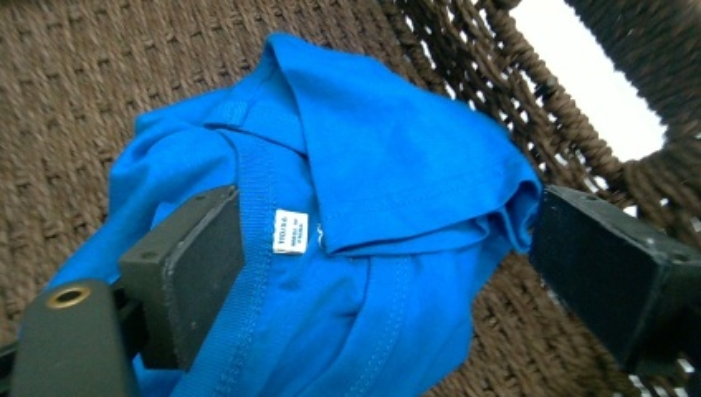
From where the picture was taken, the small white care label near (290, 230) is about 13 centimeters away.
Between the brown wicker basket near (100, 75) and the blue garment near (397, 166), the object deeper in the scene is the brown wicker basket.
The actual distance between the brown wicker basket near (100, 75) and the blue garment near (397, 166) is close to 15 centimeters.
